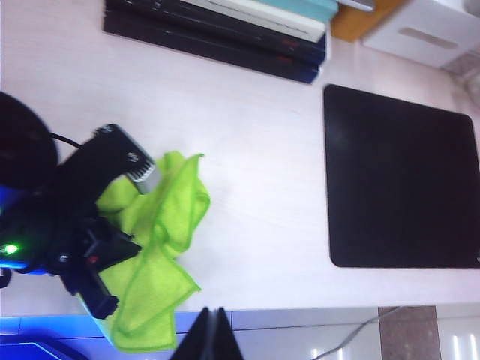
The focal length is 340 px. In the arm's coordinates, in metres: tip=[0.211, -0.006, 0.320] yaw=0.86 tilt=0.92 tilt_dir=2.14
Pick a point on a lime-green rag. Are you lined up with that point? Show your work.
Lime-green rag: at (151, 284)
Spot straight below the gripper: (143, 294)
Offset right in the picture ≈ 0.006 m
Offset up in the picture ≈ 0.009 m
Picture right, in the arm's axes = (cos(yaw), sin(yaw)) = (cos(0.86), sin(0.86)) = (0.652, 0.758)
Picture up, in the arm's axes = (-sin(yaw), cos(yaw)) = (-0.758, 0.652)
Move = offset right × picture right + offset up × picture up = 0.006 × (0.652, 0.758) + 0.009 × (-0.758, 0.652) = (-0.003, 0.010) m
Target = tip + move = (0.211, -0.006) + (-0.003, 0.010) = (0.208, 0.004) m
Distance to move = √((-0.003)² + 0.010²) = 0.010 m
Lined up (within 0.02 m)? 0.010 < 0.02, so yes
